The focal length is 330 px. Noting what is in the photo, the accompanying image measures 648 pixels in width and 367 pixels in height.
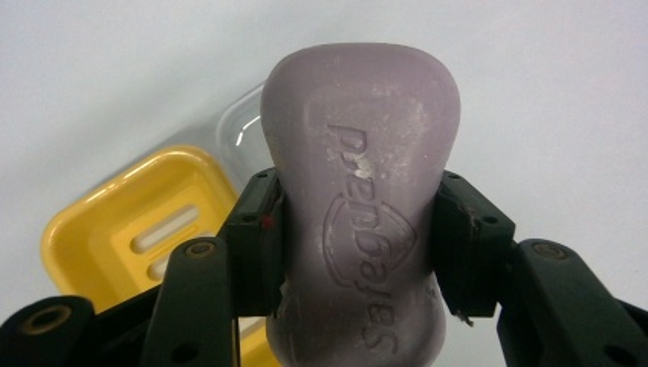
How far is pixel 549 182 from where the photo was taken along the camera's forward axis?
0.201 m

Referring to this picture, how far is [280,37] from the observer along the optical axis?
0.643 ft

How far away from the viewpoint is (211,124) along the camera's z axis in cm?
19.4

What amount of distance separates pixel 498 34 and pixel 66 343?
9.40 inches

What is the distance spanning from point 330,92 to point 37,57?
0.701ft

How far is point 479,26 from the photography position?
20.0 centimetres

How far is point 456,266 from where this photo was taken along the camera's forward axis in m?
0.073

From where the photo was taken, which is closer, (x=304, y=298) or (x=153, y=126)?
(x=304, y=298)

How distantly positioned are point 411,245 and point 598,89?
8.22 inches

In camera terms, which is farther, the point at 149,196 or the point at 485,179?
the point at 485,179

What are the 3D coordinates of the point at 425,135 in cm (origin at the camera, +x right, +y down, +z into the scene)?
(2.2, -1.0, 7.2)

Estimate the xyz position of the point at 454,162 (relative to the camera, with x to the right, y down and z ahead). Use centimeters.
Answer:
(7.8, -1.3, 19.8)

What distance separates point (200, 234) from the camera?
183 mm

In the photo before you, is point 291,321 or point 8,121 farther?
point 8,121

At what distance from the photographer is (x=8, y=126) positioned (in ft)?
0.623

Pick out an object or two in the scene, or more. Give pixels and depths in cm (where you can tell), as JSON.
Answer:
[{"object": "clear lid", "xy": [239, 126]}, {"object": "yellow soap dish", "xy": [115, 230], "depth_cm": 17.8}, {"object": "purple soap bar", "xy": [359, 201], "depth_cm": 7.2}]

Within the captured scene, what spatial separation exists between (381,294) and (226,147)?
0.147 meters

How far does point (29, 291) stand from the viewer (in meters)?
0.189
